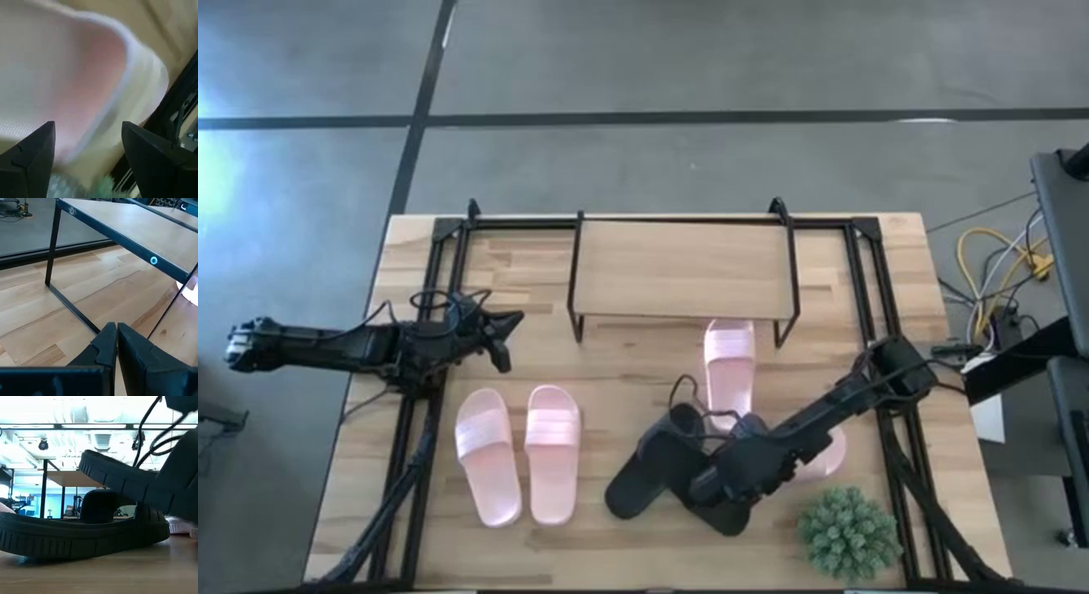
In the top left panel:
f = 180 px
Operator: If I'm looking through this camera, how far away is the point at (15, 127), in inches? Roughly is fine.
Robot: 5 in
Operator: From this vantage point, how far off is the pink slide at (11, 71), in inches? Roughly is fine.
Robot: 5 in
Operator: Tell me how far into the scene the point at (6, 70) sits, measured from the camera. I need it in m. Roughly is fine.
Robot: 0.11 m
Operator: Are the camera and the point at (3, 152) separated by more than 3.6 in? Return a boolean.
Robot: True
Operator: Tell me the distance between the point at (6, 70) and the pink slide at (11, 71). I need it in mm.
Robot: 3 mm
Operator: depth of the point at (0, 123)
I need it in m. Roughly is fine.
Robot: 0.13 m
